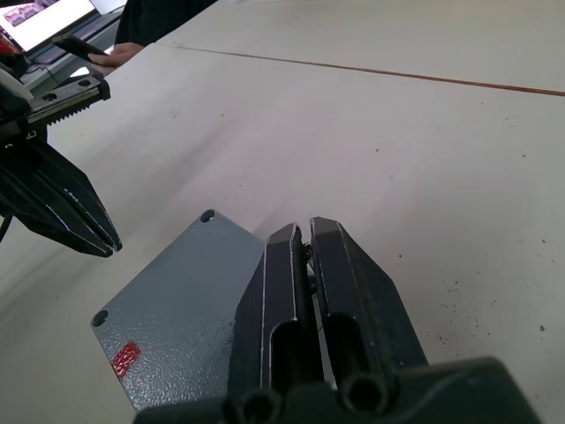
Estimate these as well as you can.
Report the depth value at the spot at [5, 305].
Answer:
~9.6 inches
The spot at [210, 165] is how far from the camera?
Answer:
~10.7 inches
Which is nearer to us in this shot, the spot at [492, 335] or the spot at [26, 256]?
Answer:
the spot at [492, 335]
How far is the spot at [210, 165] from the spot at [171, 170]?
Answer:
~1.4 inches
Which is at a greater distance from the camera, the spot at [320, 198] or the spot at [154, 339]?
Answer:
the spot at [320, 198]
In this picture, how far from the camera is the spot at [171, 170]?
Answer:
~11.1 inches
